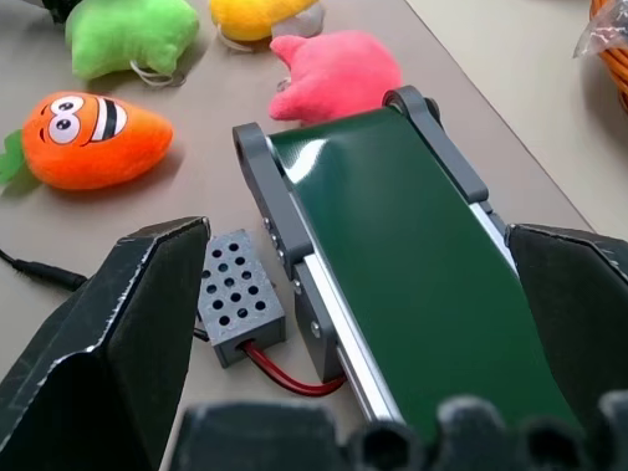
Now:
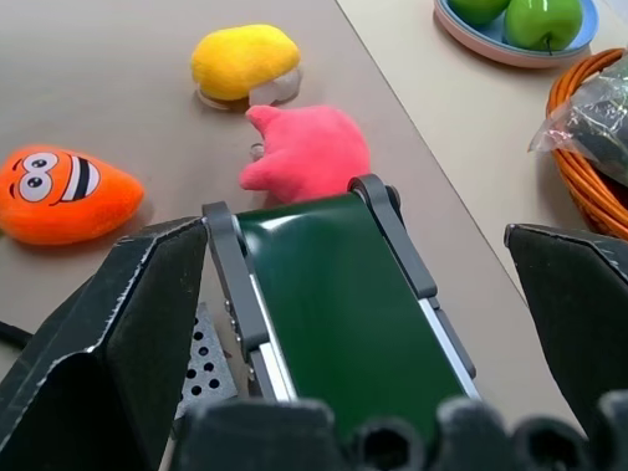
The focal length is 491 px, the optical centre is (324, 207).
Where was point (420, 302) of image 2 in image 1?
[471, 206]
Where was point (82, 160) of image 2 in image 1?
[108, 102]
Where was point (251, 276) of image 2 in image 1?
[290, 194]
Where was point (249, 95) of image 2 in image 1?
[271, 32]
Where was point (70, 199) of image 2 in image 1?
[99, 139]
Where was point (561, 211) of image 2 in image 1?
[612, 120]
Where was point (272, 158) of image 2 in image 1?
[301, 85]
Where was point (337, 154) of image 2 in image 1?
[368, 76]
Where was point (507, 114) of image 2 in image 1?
[546, 32]
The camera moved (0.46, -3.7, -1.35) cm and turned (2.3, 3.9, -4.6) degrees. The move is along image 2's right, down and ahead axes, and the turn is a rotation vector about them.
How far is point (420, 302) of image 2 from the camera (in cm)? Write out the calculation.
Same point in image 1: (471, 206)
Lens distortion: small
Corrected for the turn = (471, 206) rotated by (-2.3, -3.9, 4.6) degrees = (434, 236)
Shift in y = 236 - 302 = -66 px
Pixels from centre = 236 - 207 = 29 px
Depth = (focal length × move down - pixels from centre × move ahead) / shift = (491 × (-3.7) - 29 × (-1.35)) / (-66) = (-1816.7 - (-39.15)) / (-66) = -1777.55 / (-66) = 26.9 cm
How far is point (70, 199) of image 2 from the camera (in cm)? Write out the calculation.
Same point in image 1: (99, 139)
Lens distortion: small
Corrected for the turn = (99, 139) rotated by (-2.3, -3.9, 4.6) degrees = (64, 137)
Shift in y = 137 - 199 = -62 px
Pixels from centre = 137 - 207 = -70 px
Depth = (focal length × move down - pixels from centre × move ahead) / shift = (491 × (-3.7) - (-70) × (-1.35)) / (-62) = (-1816.7 - 94.5) / (-62) = -1911.2 / (-62) = 30.8 cm
